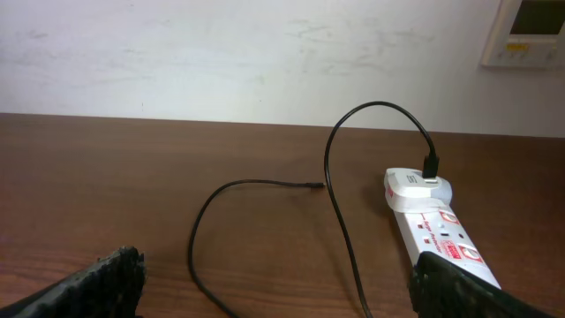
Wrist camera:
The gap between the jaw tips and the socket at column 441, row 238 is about 0.27 meters.
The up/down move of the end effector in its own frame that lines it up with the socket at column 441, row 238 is 0.13 meters down.
